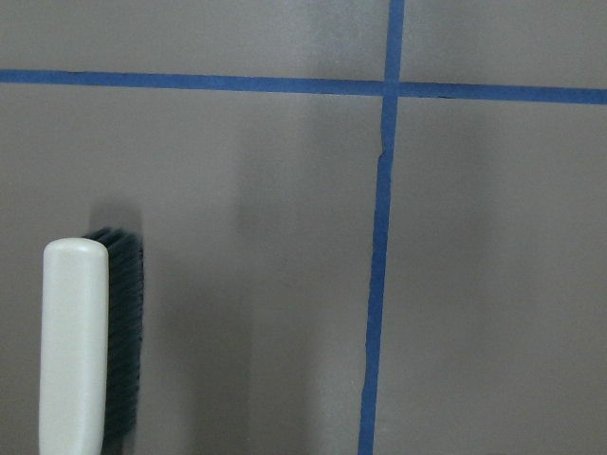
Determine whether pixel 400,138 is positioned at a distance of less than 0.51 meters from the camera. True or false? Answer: True.
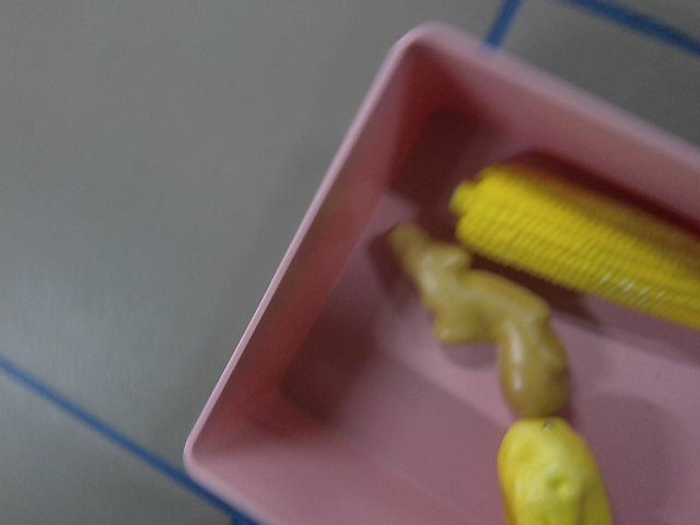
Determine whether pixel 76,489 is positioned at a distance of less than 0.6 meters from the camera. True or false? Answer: True.
